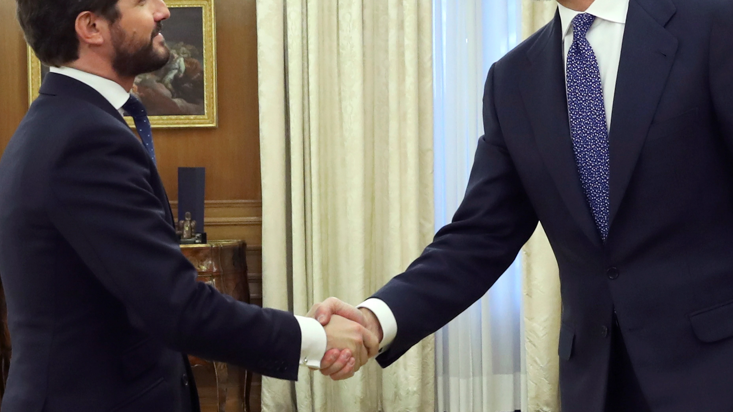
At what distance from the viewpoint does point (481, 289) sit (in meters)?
2.41

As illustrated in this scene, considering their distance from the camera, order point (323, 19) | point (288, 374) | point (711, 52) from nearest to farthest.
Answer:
1. point (711, 52)
2. point (288, 374)
3. point (323, 19)

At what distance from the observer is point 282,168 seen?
5.80 meters

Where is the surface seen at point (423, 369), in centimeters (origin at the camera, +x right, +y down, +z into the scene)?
(33, 94, 596)

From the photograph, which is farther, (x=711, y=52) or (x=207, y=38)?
(x=207, y=38)

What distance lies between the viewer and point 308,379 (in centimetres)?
576

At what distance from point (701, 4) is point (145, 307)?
1148 mm

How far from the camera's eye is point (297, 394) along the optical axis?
19.1ft

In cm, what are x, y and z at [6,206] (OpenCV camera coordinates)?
(-65, 0, 189)

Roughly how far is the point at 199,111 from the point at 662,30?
4.40m

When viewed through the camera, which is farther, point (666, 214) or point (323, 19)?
point (323, 19)

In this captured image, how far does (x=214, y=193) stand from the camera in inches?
239

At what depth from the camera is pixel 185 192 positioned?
5.62m

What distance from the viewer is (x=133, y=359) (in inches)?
75.5

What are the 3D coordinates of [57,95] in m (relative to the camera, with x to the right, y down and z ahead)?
(-0.58, -0.21, 1.94)

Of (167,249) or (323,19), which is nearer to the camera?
(167,249)

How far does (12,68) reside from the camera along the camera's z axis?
5955 mm

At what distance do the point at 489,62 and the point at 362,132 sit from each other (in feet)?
2.98

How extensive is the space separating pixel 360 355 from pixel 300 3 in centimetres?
364

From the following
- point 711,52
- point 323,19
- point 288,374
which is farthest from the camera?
point 323,19

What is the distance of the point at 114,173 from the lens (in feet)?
6.13

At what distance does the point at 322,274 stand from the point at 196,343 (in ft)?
12.6

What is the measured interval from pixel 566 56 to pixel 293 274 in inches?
156
